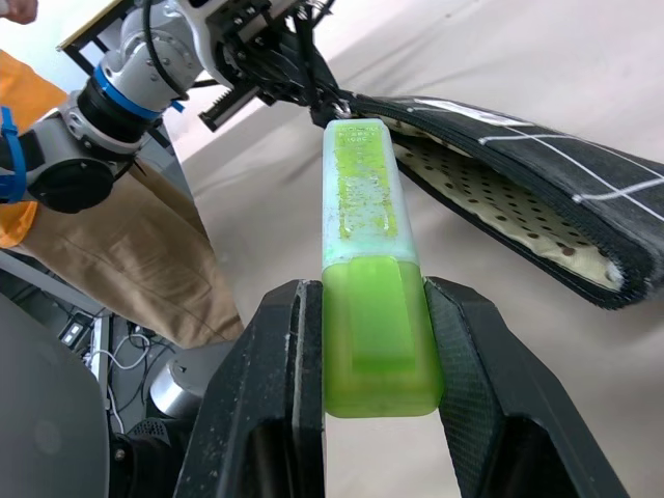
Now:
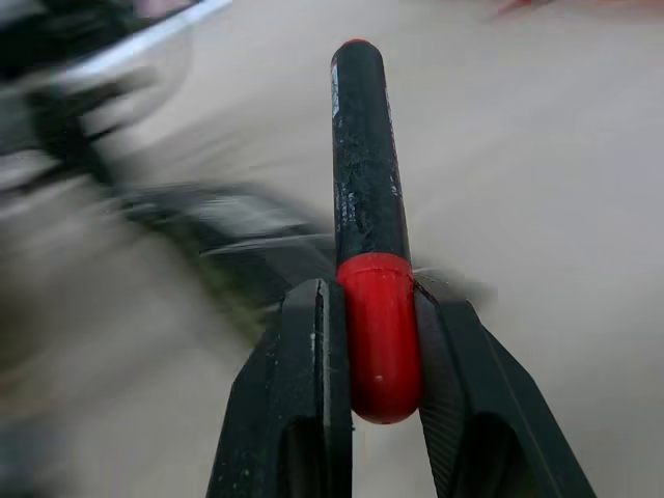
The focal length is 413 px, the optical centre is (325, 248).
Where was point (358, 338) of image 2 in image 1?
on the gripper
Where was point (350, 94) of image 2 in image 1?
moved
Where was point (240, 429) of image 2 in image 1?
on the gripper
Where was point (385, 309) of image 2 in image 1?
moved
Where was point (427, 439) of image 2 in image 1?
on the gripper
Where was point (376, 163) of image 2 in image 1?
moved
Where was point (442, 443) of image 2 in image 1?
on the gripper
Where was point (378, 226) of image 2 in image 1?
moved
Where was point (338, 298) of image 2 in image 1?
on the gripper
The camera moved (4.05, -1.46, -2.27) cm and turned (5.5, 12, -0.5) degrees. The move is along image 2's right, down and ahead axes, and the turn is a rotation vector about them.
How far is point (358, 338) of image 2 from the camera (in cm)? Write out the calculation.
In image 1: it moves with the camera, so can't triangulate
Depth by eye ≈ 8.0 cm
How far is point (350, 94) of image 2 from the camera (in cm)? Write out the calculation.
In image 1: it moved, so can't triangulate
Depth by eye ≈ 12.3 cm
